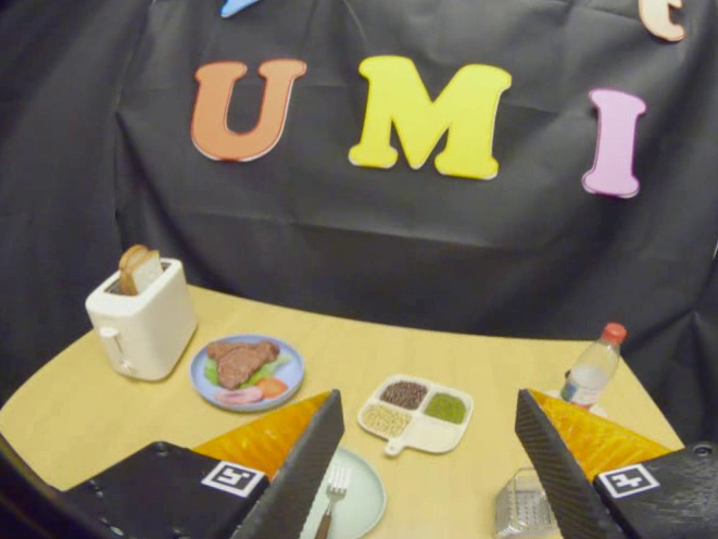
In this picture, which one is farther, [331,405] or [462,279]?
[462,279]

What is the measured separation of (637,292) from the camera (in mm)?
709

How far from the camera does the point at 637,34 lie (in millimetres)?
468

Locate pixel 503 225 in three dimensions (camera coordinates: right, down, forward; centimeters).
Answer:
(32.3, -11.3, 73.6)

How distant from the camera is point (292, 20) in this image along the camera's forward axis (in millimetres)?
649

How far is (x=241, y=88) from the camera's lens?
73.3 cm

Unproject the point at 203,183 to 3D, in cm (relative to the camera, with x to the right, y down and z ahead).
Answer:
(-42.3, -24.2, 83.2)

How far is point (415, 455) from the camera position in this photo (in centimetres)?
42.1

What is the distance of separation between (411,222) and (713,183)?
85.5 centimetres

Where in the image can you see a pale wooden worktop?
(444, 505)

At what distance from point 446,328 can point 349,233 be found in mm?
363

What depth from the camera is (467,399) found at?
514 millimetres

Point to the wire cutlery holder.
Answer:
(523,505)

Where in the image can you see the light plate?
[363,505]

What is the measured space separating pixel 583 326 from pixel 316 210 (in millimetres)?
770

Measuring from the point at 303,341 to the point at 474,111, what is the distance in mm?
666

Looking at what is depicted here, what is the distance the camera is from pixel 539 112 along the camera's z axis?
2.066ft

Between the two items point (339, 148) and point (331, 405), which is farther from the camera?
point (339, 148)

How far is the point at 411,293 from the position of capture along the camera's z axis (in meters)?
0.837

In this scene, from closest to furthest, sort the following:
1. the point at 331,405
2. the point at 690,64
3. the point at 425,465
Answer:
the point at 331,405 < the point at 425,465 < the point at 690,64
